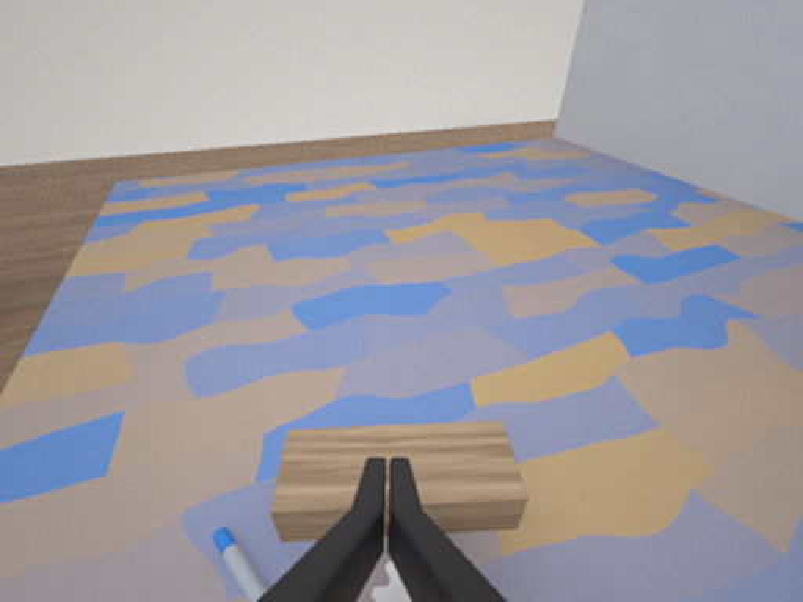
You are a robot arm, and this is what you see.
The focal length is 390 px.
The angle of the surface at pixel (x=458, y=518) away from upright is 0°.
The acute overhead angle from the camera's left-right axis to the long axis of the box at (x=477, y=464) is 3°.
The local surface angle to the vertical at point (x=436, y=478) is 90°.
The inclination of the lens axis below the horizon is 36°.
